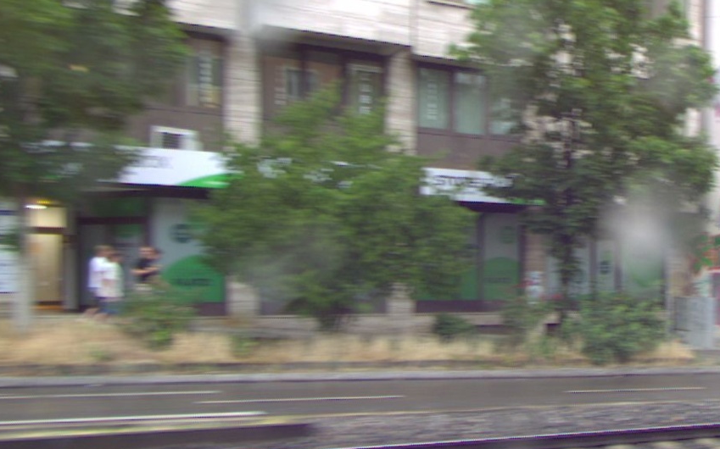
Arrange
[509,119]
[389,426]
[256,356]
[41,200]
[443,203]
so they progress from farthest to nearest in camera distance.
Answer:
[41,200] > [509,119] > [443,203] > [256,356] > [389,426]

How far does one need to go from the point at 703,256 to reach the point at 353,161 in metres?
12.5

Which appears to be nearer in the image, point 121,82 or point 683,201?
point 121,82

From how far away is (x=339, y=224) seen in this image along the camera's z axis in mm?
15775

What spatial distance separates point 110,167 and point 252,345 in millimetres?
6788

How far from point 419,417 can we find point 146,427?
2691mm

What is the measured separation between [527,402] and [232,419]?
3.42 m

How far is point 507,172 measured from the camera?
19.0m

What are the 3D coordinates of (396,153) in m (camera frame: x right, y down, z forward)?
(0.70, -1.23, 15.58)

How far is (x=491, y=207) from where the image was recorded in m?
23.0

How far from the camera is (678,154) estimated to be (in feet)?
56.5

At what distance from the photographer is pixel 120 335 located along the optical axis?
48.1 feet

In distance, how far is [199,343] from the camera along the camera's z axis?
49.0ft

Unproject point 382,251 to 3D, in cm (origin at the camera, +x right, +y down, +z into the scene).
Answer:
(51, 54, 1756)

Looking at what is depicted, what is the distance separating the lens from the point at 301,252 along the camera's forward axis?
15.7 metres

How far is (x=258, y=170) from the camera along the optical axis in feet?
48.8

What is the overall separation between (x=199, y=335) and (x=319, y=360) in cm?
207

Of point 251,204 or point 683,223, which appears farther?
point 683,223

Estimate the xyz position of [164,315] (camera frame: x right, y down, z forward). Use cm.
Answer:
(-338, 158, 1556)

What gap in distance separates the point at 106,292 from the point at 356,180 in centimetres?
598

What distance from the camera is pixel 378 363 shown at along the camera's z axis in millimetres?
15628

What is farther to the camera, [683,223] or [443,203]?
[683,223]

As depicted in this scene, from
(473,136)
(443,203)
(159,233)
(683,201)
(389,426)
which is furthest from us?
(683,201)
